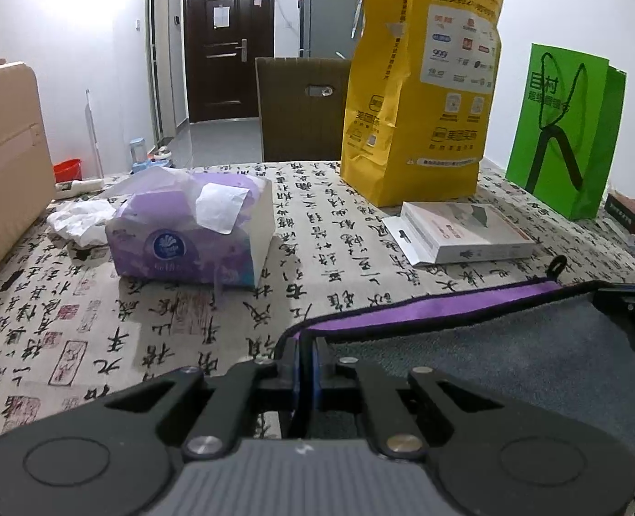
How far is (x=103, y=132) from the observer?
82.79 inches

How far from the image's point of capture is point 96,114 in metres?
2.01

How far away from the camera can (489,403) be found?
0.07 meters

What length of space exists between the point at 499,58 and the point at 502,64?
3.185 feet

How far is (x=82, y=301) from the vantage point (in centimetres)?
24.5

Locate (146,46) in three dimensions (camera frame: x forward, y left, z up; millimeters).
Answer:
(2449, 1581, 2006)

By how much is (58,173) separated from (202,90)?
2445 mm

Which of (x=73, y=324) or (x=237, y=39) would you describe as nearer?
(x=73, y=324)

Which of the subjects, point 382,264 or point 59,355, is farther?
point 382,264

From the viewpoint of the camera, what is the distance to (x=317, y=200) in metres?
0.42

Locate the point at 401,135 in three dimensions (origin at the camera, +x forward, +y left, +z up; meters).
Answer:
(0.354, -0.094, 0.136)

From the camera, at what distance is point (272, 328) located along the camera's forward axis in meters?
0.24

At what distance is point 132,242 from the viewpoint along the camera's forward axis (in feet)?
0.82

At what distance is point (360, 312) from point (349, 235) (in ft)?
0.40

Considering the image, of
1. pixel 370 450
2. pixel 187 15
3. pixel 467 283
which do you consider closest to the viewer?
pixel 370 450

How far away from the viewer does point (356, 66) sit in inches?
14.91

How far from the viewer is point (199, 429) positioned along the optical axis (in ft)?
0.20

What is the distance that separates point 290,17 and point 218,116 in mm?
1600

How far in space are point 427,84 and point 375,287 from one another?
22.3 centimetres

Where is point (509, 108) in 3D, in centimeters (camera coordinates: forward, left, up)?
(104.5, -72.8, 56.3)

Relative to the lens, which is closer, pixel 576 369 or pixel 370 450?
pixel 370 450

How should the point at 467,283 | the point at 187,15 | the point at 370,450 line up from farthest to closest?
the point at 187,15
the point at 467,283
the point at 370,450

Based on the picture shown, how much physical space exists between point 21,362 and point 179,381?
22.3cm
